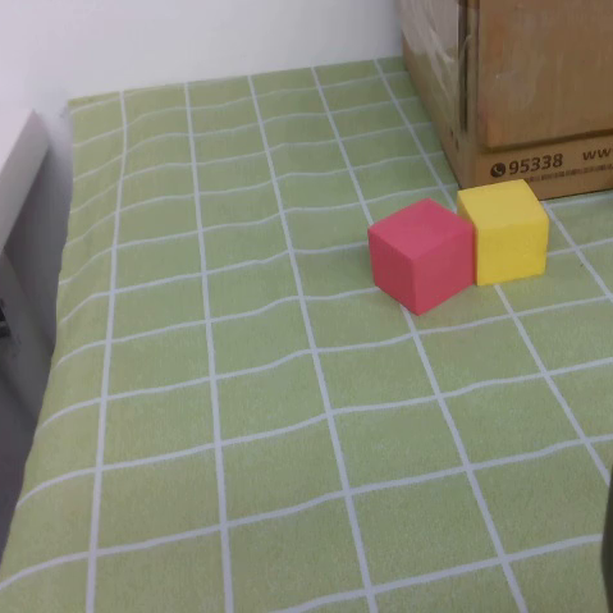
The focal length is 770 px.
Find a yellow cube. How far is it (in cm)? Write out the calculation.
Pixel: (504, 210)
Opposite edges: (497, 184), (517, 278)
Size in pixels = sqrt((517 - 497)^2 + (278 - 184)^2) = 96 px
Real size: about 4.8 cm
Distance = focal length * real size / size in pixels = 770 * 4.8 / 96 = 38.5 cm
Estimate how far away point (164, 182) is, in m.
0.490
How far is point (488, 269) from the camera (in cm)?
37.9
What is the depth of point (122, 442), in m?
0.328
